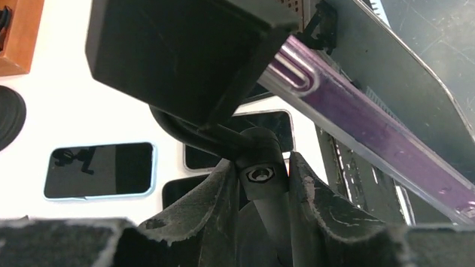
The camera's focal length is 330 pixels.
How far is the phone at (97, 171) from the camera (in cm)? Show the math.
True span ≈ 14.9 cm
Opposite edges: (47, 174), (154, 168)
Span in the image = √((154 - 47)² + (174 - 168)²) = 107 px
Depth = focal length · true span / span in the image = 330 · 14.9 / 107 = 46.0 cm
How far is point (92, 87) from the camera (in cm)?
49.0
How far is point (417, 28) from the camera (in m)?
0.494
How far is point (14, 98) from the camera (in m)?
0.482
